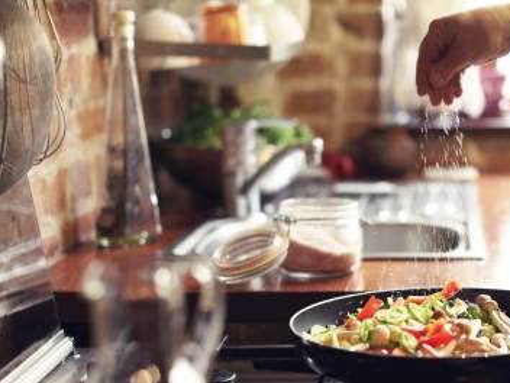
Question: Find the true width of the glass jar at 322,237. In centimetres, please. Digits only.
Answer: 9.8

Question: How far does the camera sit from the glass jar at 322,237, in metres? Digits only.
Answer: 2.069

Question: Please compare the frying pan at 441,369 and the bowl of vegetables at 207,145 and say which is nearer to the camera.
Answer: frying pan

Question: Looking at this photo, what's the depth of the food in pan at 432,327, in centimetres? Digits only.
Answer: 161.6

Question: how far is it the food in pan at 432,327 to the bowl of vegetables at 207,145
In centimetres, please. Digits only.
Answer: 112.1

